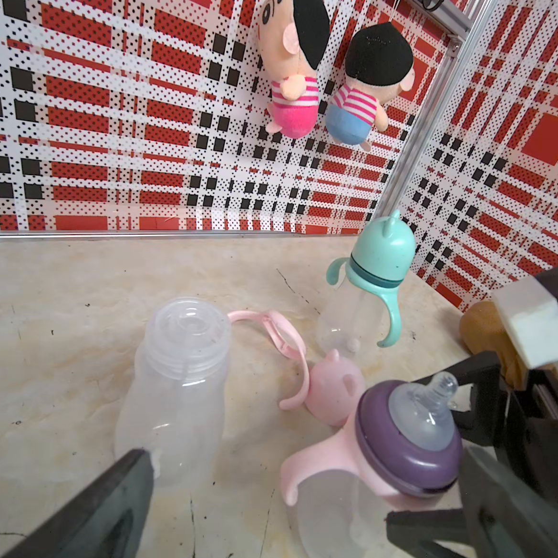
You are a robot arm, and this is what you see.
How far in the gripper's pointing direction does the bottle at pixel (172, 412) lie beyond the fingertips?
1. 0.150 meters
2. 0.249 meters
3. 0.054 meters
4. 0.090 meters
4.
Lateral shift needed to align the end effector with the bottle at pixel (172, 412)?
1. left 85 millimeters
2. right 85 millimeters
1.
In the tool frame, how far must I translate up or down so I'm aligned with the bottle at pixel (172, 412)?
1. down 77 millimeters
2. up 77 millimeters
1.
